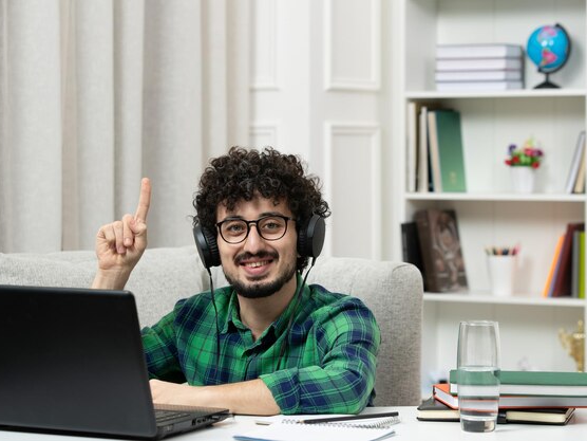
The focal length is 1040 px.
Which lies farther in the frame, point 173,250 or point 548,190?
point 548,190

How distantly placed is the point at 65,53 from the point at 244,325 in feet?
4.19

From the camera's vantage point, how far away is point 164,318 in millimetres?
2060

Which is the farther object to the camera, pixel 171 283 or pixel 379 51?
pixel 379 51

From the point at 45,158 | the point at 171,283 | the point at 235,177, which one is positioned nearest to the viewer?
the point at 235,177

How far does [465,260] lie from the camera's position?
396 cm

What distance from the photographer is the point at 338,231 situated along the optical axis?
370 centimetres

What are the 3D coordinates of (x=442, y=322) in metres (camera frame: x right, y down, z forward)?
(0.58, 0.39, 4.01)

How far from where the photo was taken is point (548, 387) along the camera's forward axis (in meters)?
1.52

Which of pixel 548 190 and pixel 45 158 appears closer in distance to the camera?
pixel 45 158

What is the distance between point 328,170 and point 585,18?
1075 mm

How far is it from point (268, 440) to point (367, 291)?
2.68 feet

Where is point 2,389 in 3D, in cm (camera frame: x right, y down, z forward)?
(-40, 24, 144)

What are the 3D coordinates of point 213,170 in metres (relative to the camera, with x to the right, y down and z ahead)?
(-0.15, -0.10, 1.99)

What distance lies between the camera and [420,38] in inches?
150

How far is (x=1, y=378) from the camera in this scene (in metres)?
1.44

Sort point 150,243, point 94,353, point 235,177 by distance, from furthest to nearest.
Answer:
point 150,243 > point 235,177 > point 94,353

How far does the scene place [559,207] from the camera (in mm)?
3816

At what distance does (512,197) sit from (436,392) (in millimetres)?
2072

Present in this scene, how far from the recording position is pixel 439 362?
399 cm

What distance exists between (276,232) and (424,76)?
6.92 feet

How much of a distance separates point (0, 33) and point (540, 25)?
2.03 metres

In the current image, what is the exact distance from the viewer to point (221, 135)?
3.52 meters
